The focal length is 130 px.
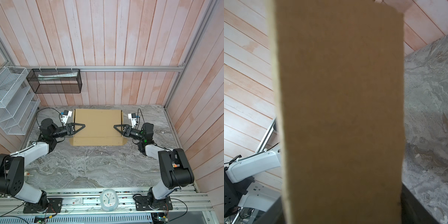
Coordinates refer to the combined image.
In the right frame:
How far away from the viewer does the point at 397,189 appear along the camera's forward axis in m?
0.065

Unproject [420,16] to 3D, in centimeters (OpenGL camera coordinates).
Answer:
(28.2, 29.7, -39.0)

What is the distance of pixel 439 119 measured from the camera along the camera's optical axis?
0.904 feet

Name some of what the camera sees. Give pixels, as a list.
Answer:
- box [340, 116]

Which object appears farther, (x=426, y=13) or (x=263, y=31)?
(x=263, y=31)

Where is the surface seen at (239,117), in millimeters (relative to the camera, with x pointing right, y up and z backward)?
(-535, -29, -749)

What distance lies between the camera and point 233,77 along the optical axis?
730 millimetres

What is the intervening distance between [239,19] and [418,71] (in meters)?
0.917

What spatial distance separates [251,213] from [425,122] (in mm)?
1123

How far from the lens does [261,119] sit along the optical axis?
76.2cm

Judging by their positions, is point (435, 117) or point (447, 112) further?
point (435, 117)

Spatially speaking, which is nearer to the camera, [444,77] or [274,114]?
[444,77]

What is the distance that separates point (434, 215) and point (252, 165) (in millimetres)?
493

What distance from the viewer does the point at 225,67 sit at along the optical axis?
0.721 metres

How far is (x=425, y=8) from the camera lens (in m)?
0.361

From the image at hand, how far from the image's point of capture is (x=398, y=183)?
0.064 meters

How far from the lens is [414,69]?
1.502ft

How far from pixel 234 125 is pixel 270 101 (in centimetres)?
22.6
